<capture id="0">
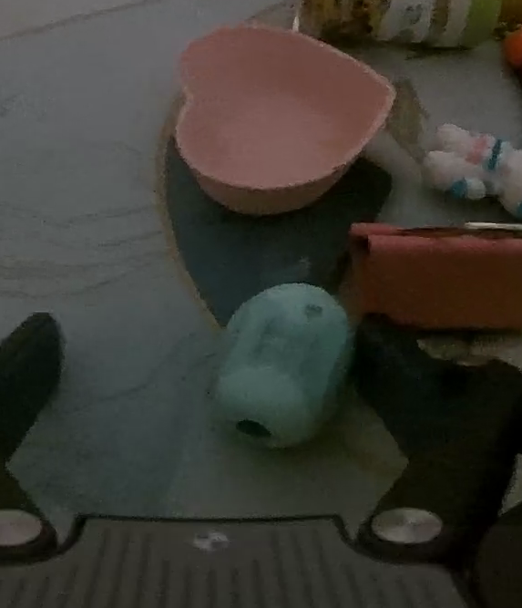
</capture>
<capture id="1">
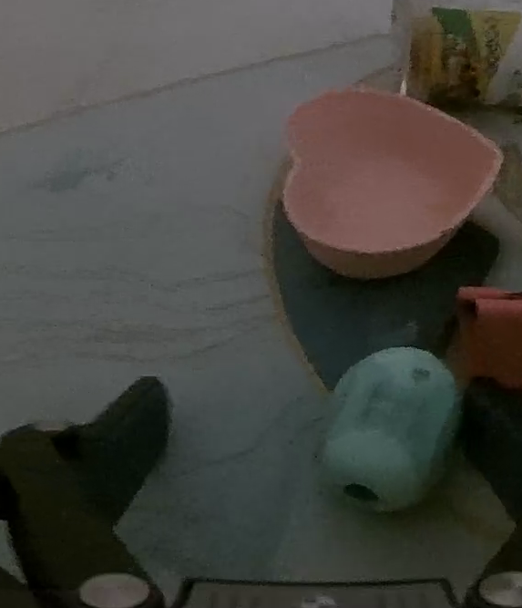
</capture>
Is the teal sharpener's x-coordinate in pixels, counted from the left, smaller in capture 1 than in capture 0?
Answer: No
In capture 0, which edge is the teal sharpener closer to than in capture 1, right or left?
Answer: Left
